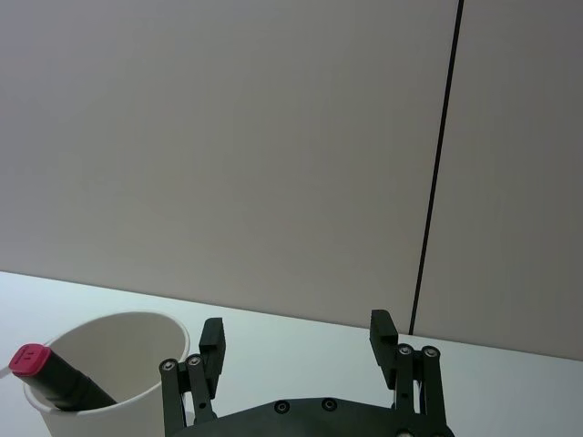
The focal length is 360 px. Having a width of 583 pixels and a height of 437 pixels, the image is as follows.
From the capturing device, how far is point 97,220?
47.7 centimetres

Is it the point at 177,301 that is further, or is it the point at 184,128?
the point at 177,301

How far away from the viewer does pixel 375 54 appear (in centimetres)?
32.4

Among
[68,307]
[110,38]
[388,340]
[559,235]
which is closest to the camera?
[388,340]

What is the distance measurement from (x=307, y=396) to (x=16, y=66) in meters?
0.50

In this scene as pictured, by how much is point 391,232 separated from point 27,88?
0.46m

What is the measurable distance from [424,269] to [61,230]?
0.48 m

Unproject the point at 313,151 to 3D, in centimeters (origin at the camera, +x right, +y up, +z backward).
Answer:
(2.5, 7.0, -37.1)

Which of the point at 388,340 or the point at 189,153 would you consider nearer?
the point at 388,340

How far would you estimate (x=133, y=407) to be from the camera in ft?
0.61

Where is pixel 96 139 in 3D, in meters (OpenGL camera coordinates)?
(-0.234, 0.096, -0.432)

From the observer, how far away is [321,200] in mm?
388

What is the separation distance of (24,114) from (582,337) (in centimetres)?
69.0

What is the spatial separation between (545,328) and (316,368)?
0.25 metres

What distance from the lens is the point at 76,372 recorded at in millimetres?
190

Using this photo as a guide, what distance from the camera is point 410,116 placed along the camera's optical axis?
0.34 metres

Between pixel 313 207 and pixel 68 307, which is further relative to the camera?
pixel 68 307

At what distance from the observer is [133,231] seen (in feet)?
1.54

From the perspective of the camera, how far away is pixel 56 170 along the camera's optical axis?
46.2cm

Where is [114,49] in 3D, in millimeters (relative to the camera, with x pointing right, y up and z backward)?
(-190, 184, -385)

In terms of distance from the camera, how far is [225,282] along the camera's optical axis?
46.1 cm

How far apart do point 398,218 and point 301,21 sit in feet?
0.70

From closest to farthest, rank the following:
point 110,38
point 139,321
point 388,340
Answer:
point 388,340, point 139,321, point 110,38
